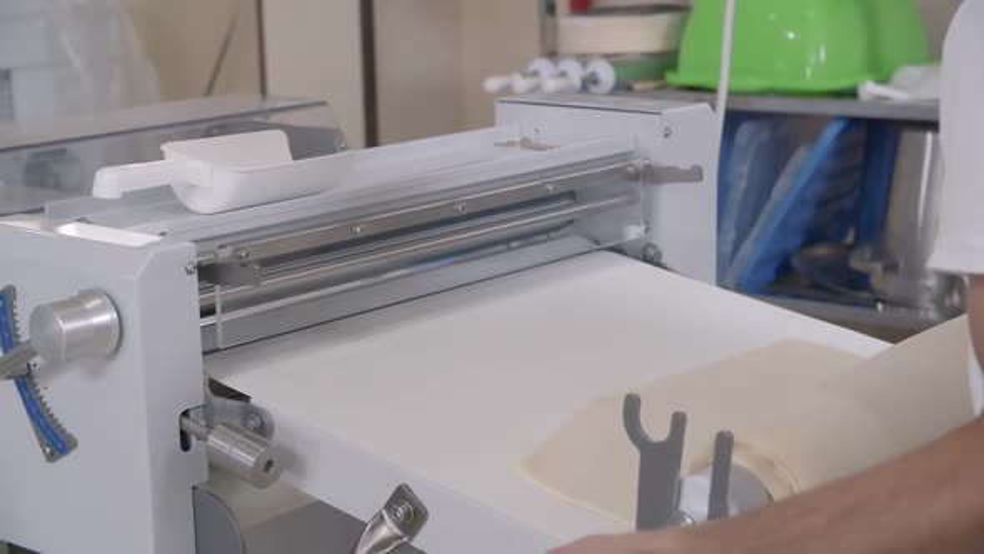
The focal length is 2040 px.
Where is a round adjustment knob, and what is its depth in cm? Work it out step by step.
Pixel: (75, 327)
Edges: (30, 336), (119, 319)
Size in pixels = √((119 - 30)² + (336 - 319)²) = 91 px
Real size ≈ 8.3 cm
Depth = focal length × real size / size in pixels = 2040 × 8.3 / 91 = 186.1 cm
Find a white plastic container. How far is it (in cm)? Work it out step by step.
Pixel: (229, 174)
Edges: (95, 177), (352, 164)
Size in pixels = √((352 - 95)² + (177 - 164)²) = 257 px
Real size ≈ 25.7 cm
Depth = focal length × real size / size in pixels = 2040 × 25.7 / 257 = 204.0 cm
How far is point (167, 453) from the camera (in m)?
1.909
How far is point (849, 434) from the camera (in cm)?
178.2
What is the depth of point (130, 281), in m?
1.868
